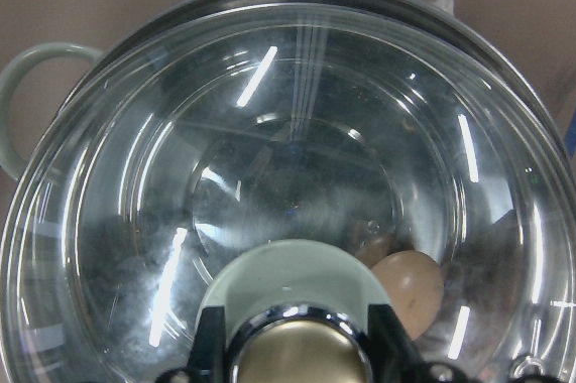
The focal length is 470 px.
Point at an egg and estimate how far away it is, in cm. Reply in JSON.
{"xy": [410, 275], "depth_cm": 24.4}
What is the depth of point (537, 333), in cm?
19.7
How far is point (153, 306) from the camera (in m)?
0.232
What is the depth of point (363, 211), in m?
0.258
